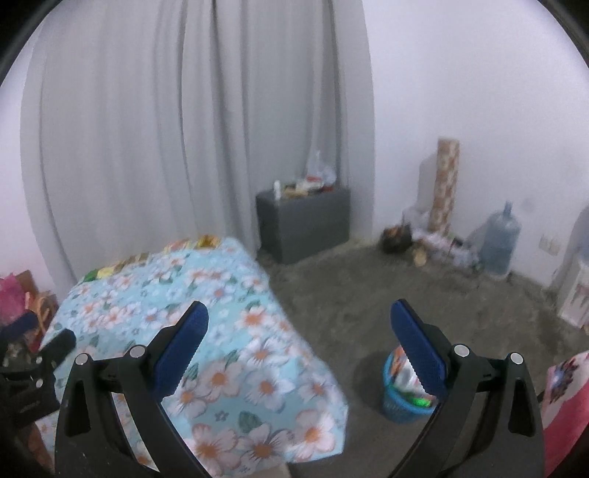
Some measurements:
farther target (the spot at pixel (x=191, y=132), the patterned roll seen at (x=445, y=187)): patterned roll seen at (x=445, y=187)
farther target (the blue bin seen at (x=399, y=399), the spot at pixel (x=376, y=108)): spot at pixel (x=376, y=108)
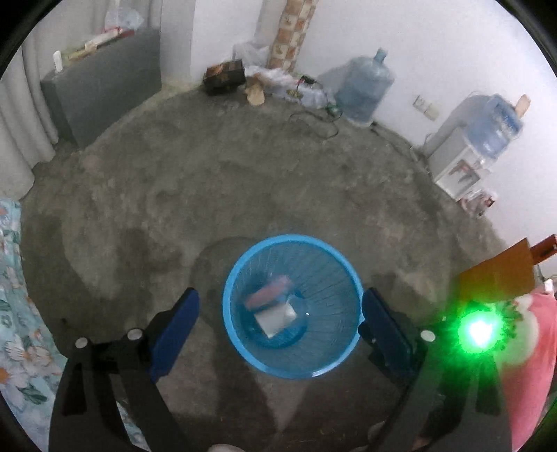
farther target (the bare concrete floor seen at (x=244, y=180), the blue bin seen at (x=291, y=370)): bare concrete floor
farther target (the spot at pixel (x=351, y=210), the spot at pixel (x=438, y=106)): spot at pixel (x=438, y=106)
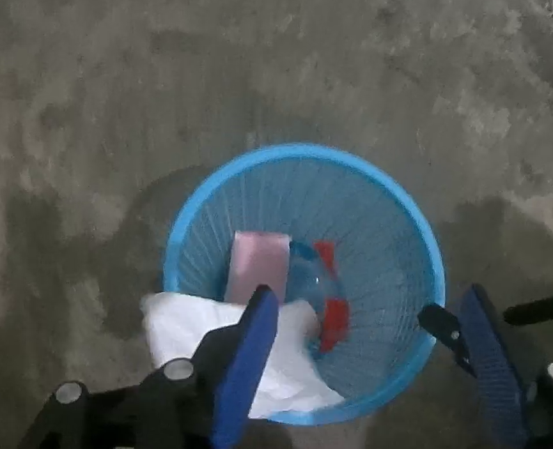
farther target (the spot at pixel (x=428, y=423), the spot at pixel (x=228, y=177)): spot at pixel (x=428, y=423)
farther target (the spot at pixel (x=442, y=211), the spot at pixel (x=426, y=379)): spot at pixel (x=442, y=211)
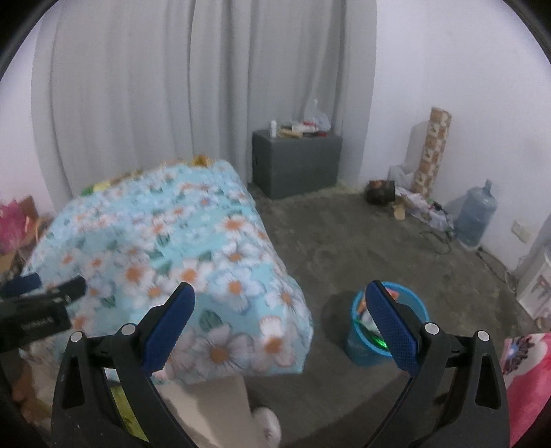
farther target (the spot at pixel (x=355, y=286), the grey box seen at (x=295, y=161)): grey box seen at (x=295, y=161)
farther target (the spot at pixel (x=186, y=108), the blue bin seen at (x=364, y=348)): spot at pixel (x=186, y=108)
